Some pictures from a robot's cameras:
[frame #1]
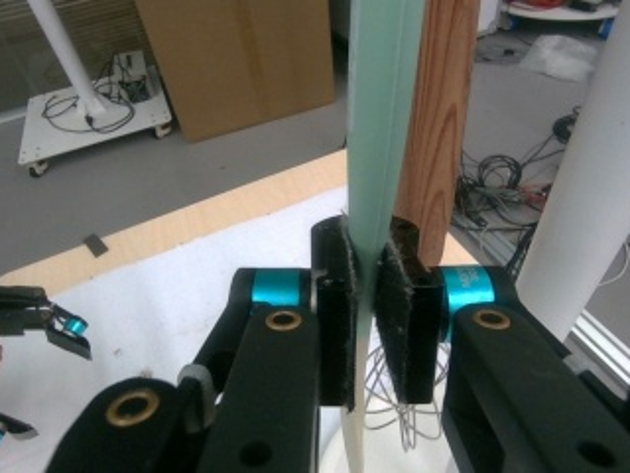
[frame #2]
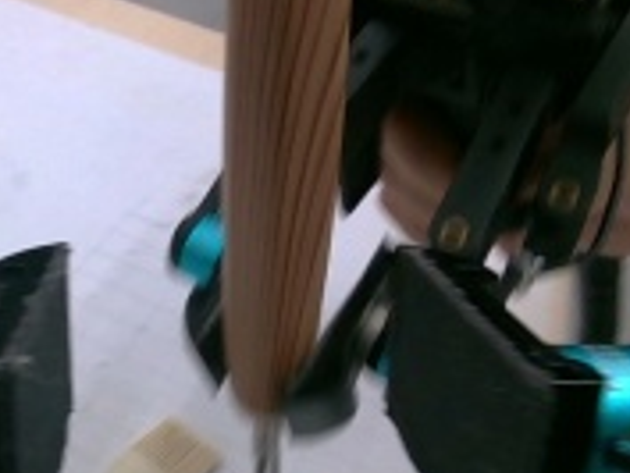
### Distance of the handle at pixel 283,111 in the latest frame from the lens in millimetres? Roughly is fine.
114 mm

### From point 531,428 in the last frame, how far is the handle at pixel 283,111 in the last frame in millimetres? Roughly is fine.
58 mm

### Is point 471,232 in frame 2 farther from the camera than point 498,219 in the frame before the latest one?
No

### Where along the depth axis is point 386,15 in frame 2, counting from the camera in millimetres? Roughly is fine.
196 mm

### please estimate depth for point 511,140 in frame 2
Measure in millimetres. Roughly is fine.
172 mm

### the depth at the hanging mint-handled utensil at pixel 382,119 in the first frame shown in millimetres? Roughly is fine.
75 mm

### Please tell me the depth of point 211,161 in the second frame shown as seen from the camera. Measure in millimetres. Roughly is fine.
496 mm

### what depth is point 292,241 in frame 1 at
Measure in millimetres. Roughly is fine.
568 mm

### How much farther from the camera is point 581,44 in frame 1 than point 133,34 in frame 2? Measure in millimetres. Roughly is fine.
1515 mm

